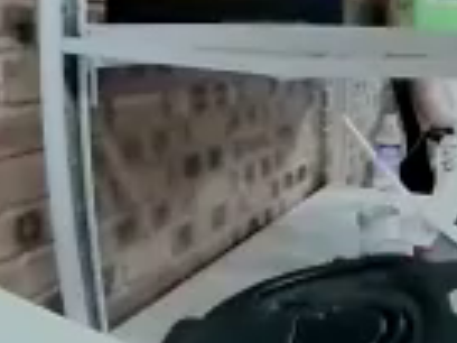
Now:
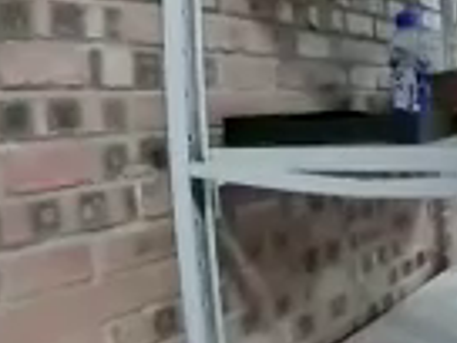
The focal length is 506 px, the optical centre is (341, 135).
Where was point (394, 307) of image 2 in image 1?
[275, 222]
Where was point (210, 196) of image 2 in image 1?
[85, 80]
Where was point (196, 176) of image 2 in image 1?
[71, 53]
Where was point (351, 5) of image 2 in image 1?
out of view
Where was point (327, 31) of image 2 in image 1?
out of view
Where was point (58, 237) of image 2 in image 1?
out of view
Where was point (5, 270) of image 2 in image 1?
out of view
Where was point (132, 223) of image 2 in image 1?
out of view
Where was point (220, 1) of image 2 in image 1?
out of view
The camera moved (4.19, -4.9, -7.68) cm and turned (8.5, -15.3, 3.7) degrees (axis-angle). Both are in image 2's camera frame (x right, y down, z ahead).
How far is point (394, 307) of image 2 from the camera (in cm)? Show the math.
In image 1: (275, 222)
Lens distortion: too large to triangulate
Estimated depth ~ 117.5 cm
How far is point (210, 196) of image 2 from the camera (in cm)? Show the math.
In image 1: (85, 80)
Lens distortion: too large to triangulate
Estimated depth ~ 69.8 cm
